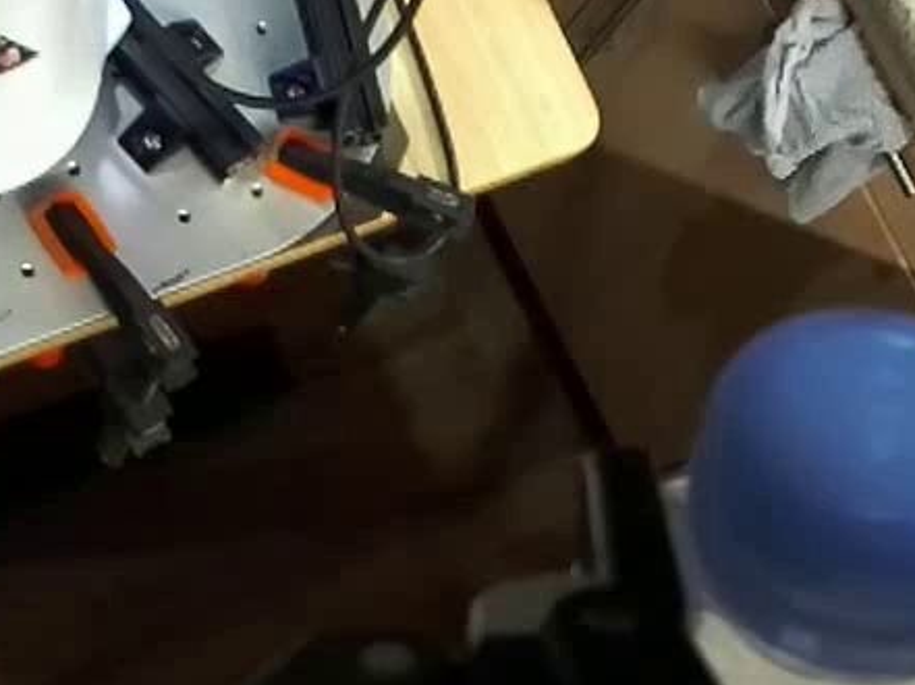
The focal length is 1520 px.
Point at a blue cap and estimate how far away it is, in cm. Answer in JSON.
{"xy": [876, 457], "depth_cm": 13.7}
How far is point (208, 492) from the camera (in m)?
1.618
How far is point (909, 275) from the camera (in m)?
1.160
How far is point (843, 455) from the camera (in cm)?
13.7
